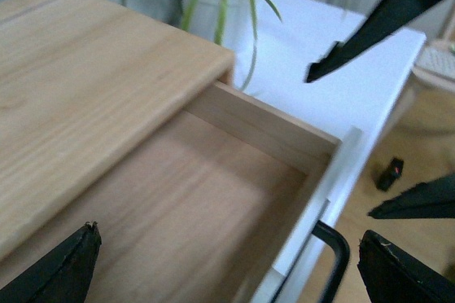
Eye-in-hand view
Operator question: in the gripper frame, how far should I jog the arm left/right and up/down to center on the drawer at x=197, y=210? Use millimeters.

The sideways and vertical offset from the gripper's axis to the drawer at x=197, y=210 is 6 millimetres to the left and 115 millimetres down.

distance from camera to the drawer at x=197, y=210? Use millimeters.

The range from the camera to the drawer at x=197, y=210 is 290 millimetres.

